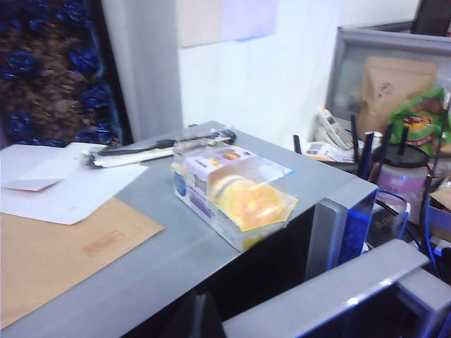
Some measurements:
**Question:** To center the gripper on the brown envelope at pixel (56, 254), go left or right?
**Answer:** Left, that's it.

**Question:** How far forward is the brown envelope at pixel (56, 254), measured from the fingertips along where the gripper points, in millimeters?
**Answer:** Roughly 143 millimeters.

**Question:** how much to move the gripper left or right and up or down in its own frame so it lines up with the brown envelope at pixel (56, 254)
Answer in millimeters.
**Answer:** Move 144 millimeters to the left and 121 millimeters down.

